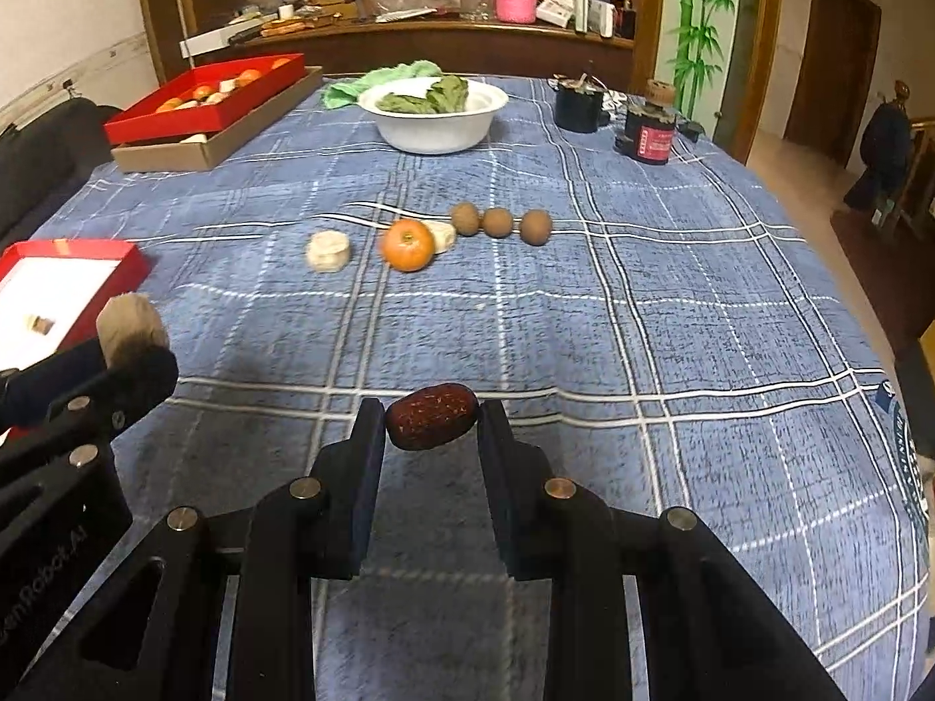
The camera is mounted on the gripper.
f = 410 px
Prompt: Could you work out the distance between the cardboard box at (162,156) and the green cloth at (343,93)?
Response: Somewhere around 26.4 centimetres.

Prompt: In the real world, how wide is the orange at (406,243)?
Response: 3.3 centimetres

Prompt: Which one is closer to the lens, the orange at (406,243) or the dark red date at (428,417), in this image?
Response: That's the dark red date.

